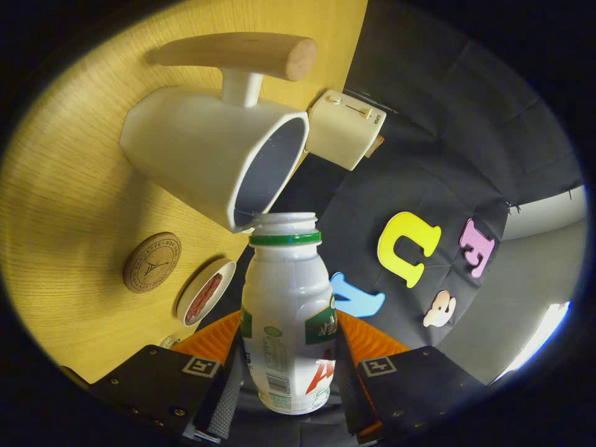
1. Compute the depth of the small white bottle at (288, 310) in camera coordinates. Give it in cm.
roughly 9.0 cm
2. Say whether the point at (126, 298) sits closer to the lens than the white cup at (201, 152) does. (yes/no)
no
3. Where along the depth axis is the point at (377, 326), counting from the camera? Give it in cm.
roughly 76.5 cm
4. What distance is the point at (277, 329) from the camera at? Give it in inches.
roughly 3.5 in
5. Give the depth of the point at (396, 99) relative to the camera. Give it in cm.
roughly 75.1 cm
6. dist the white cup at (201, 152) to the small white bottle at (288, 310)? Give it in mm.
roughly 86 mm
